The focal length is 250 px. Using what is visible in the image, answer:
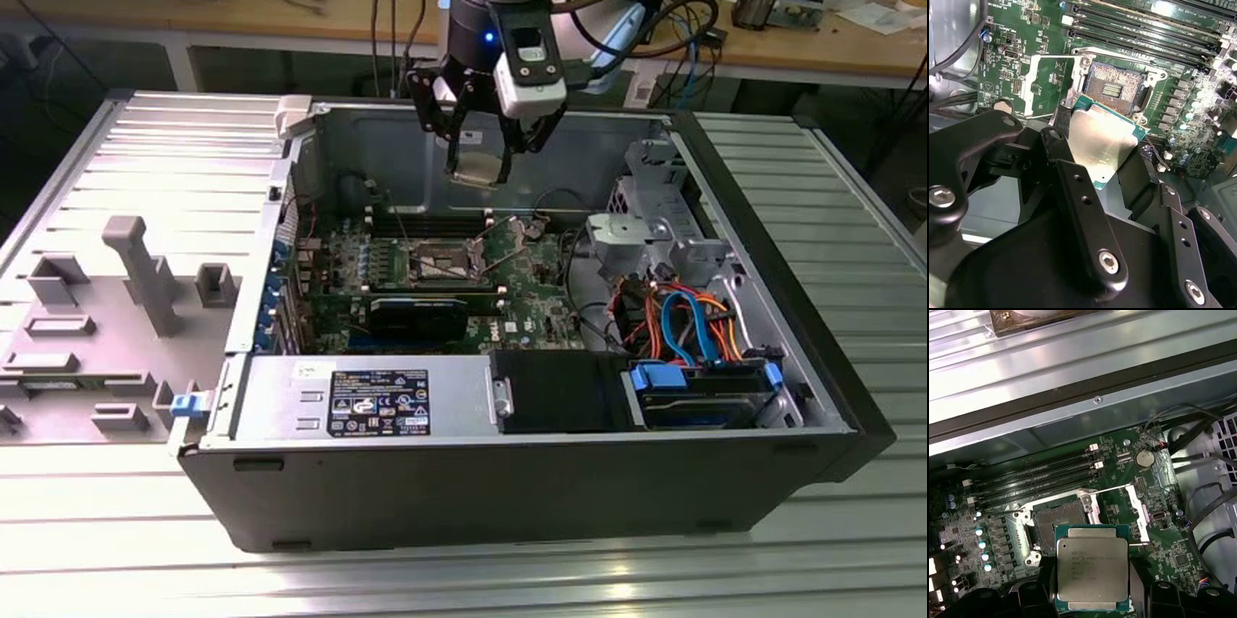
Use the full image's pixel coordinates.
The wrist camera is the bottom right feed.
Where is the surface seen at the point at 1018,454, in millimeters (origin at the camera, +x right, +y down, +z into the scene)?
(-72, -10, 284)

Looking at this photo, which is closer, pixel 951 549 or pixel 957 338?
pixel 951 549

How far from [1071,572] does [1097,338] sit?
0.949ft

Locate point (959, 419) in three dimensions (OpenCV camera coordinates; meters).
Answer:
(-0.073, -0.026, 0.148)

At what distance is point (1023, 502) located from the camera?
29.2 centimetres

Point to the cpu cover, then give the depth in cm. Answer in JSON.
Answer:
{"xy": [1137, 503], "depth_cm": 24.5}

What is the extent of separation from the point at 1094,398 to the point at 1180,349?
235mm

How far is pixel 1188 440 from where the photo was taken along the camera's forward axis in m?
0.31

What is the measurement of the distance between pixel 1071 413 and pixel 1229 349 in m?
0.10

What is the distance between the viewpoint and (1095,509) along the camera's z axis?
11.20 inches

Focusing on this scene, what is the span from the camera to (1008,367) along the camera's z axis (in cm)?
32.7

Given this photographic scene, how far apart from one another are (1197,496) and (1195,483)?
16 millimetres

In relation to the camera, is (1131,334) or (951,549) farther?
(1131,334)

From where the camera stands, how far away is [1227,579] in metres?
0.30

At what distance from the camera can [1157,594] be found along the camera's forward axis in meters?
0.10

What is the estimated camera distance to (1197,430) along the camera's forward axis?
30.6cm

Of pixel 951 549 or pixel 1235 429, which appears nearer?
pixel 1235 429

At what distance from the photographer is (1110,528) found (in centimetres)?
16.0
